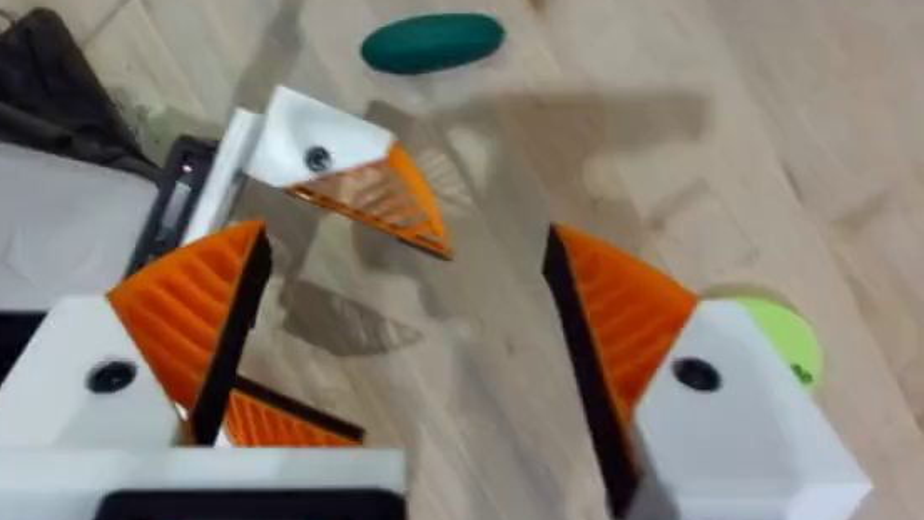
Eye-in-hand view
If I'm looking through this camera, how far away is the dark green vegetable at <431, 42>? In mm, please.
=> 389 mm
Please check if the dark green vegetable at <431, 42>'s width goes beyond 70 mm.
=> no
